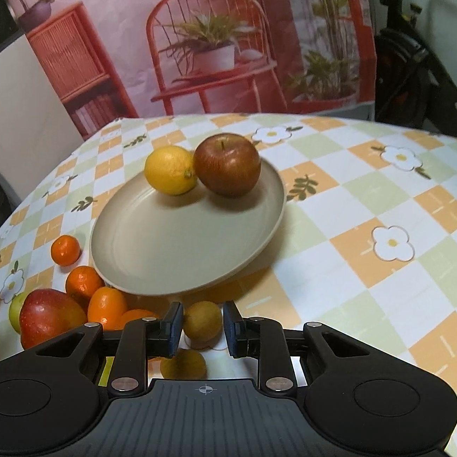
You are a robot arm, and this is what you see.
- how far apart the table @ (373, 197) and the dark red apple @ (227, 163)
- 14.6 cm
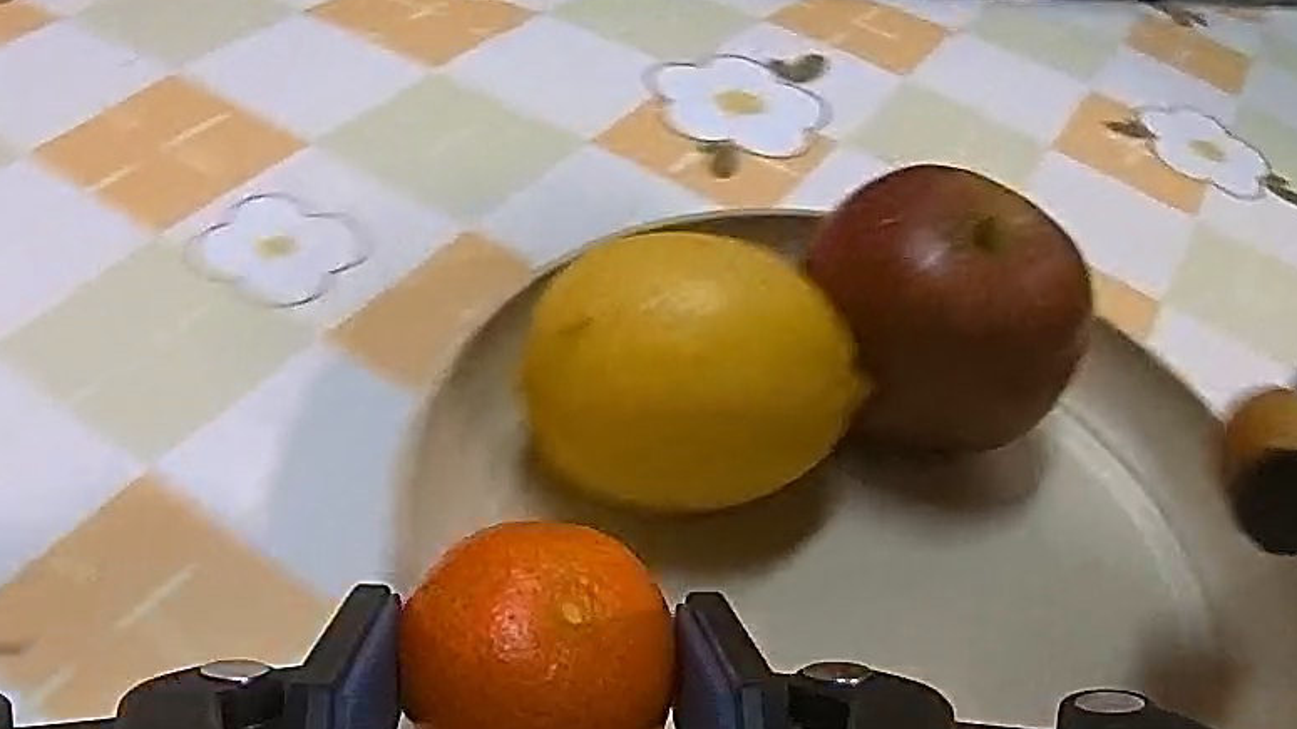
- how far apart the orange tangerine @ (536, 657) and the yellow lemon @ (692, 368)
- 10.1 cm
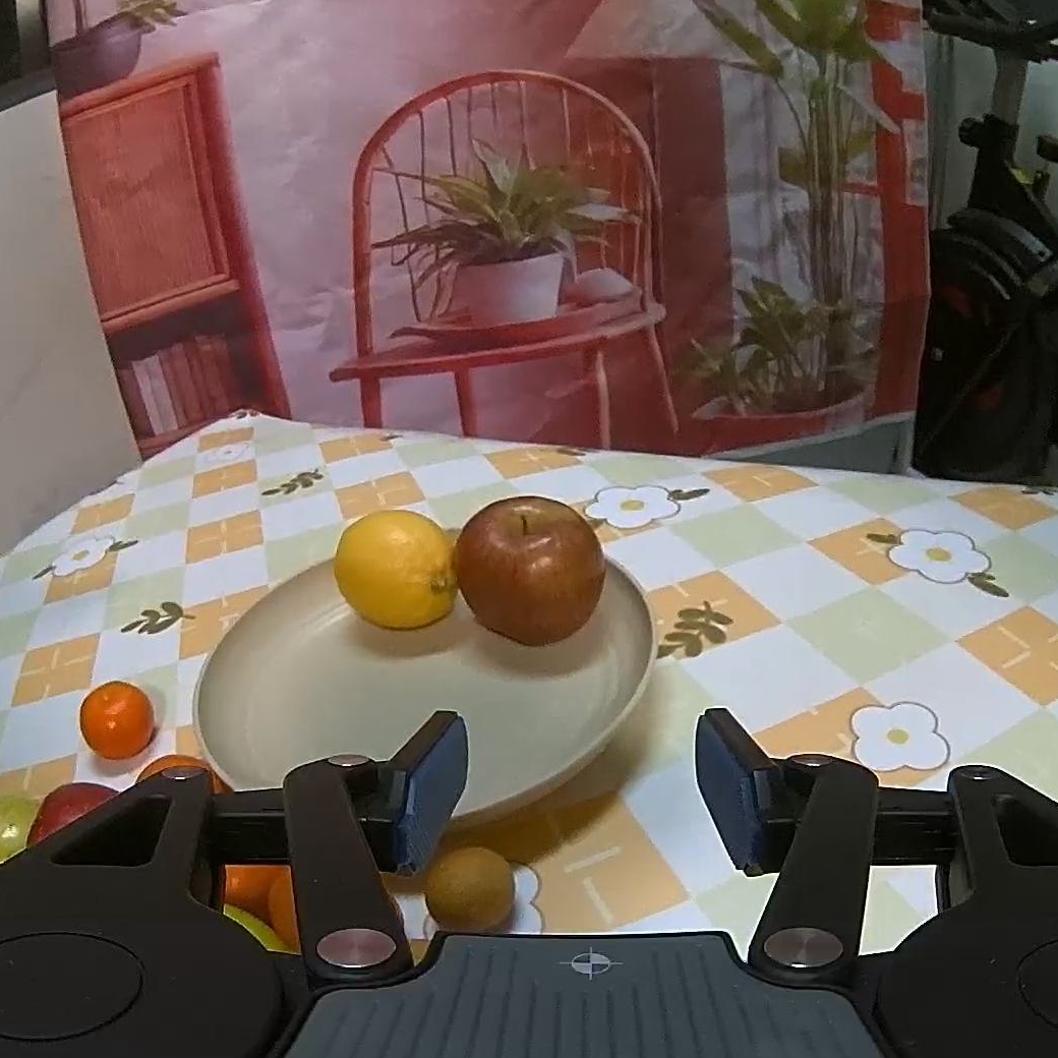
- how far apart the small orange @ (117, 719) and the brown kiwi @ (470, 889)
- 18.7 cm
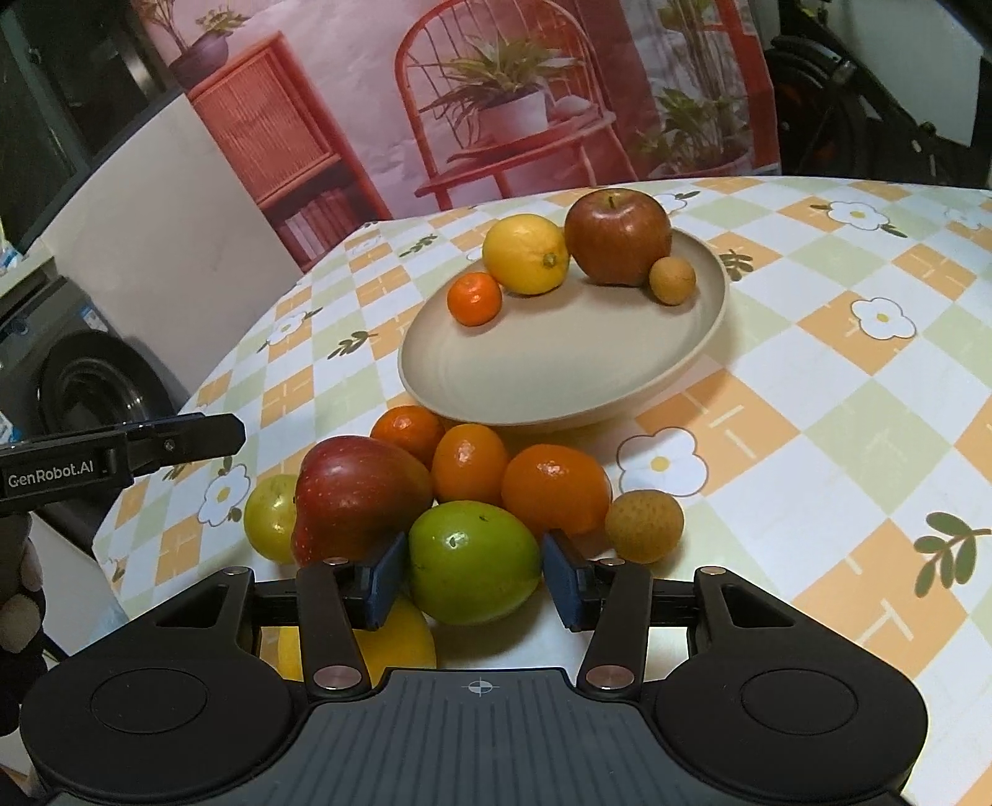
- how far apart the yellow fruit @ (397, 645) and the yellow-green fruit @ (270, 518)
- 11.5 cm
